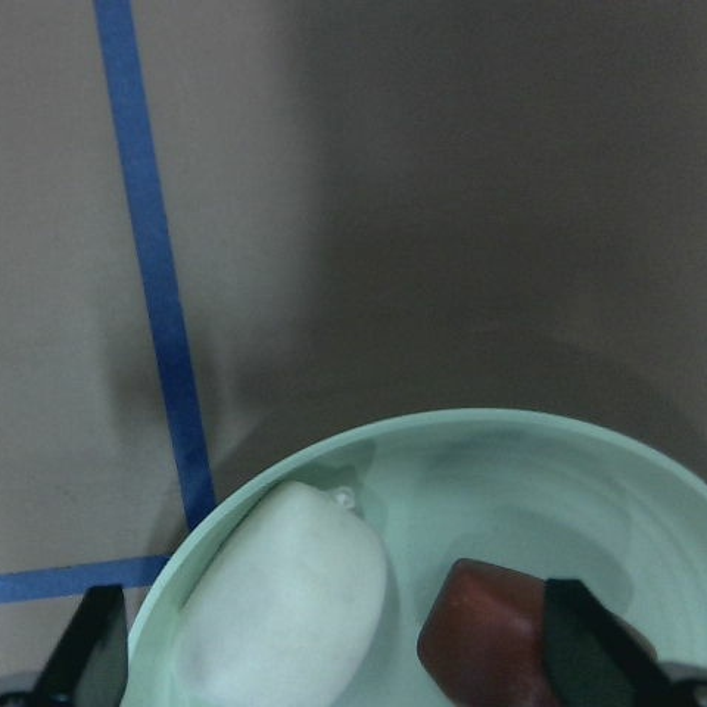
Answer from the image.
how far do the fingers have to go forward to get to the green plate @ (x=539, y=494)
A. 4 cm
B. 14 cm
C. 8 cm
D. 25 cm
-> A.
In the gripper frame, how far must I translate up or down so I'm aligned with the green plate @ (x=539, y=494)? No need to be exact.
-> 1 cm up
is the green plate @ (x=539, y=494) left of the jaws
A. Yes
B. No
-> B.
